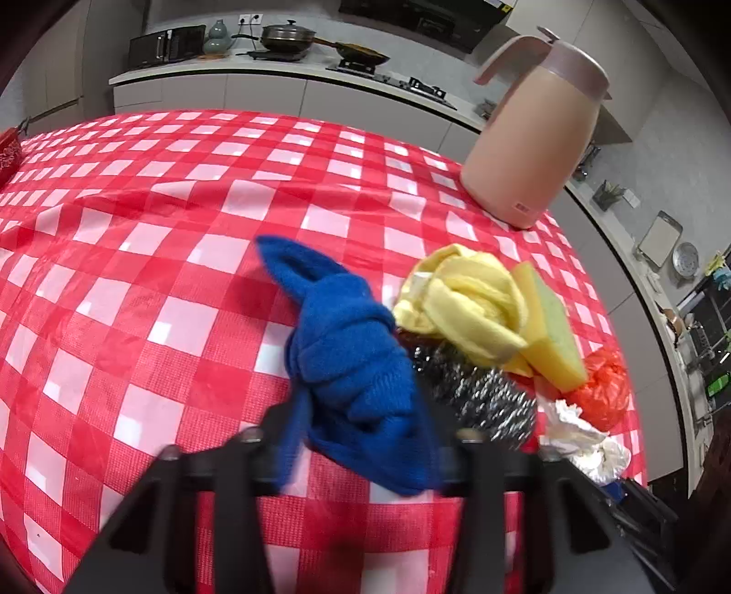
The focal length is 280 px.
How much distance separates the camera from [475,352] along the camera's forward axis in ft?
0.365

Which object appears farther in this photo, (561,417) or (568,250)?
(568,250)

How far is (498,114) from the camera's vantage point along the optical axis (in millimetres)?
237

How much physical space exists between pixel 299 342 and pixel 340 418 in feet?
0.119

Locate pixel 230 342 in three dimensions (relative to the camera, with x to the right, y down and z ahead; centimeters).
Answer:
(-6.4, 1.6, 13.3)

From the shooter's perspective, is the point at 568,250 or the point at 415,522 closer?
the point at 415,522

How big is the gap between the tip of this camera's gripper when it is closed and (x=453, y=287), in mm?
70

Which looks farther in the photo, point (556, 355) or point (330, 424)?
point (556, 355)

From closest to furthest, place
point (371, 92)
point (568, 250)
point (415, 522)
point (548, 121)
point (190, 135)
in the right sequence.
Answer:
1. point (415, 522)
2. point (548, 121)
3. point (190, 135)
4. point (568, 250)
5. point (371, 92)

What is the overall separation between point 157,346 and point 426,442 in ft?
0.439

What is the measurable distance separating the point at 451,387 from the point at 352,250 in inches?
4.65

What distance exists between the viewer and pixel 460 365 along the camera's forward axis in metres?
0.119

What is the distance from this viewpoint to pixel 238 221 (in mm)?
181

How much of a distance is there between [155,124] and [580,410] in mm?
552

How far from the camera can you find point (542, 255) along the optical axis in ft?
0.969

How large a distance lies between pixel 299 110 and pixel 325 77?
224 mm

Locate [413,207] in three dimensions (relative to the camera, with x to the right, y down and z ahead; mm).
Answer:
(53, -96, 242)

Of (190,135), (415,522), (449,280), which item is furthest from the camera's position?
(190,135)

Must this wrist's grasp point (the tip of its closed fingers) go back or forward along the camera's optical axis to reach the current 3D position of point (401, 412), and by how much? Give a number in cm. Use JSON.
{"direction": "back", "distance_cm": 3.0}

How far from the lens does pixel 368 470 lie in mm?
110

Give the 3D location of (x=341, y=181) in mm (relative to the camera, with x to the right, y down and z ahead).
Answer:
(-15, -124, 246)

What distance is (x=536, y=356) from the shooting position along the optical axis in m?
0.149

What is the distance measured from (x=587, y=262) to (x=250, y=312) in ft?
5.557

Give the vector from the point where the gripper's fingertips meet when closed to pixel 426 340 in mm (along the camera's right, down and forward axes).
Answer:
(34, -21, 1)

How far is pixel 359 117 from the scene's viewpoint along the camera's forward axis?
1179mm

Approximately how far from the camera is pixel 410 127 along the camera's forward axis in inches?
47.84

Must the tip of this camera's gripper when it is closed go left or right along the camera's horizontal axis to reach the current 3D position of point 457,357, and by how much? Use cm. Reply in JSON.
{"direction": "right", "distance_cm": 4.7}
